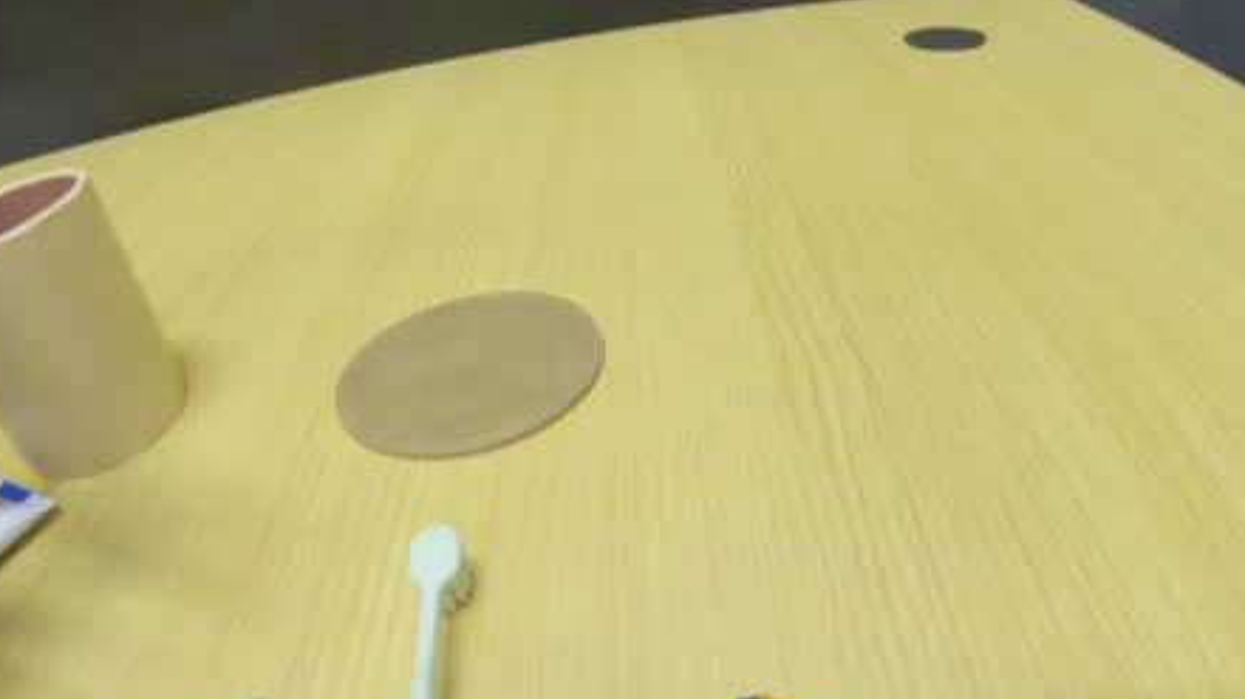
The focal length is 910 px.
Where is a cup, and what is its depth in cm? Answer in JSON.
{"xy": [15, 270], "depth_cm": 24.9}
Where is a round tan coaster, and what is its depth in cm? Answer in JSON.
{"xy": [468, 369], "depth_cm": 29.7}
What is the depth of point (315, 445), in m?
0.278
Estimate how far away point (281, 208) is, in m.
0.474
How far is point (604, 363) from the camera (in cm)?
28.4
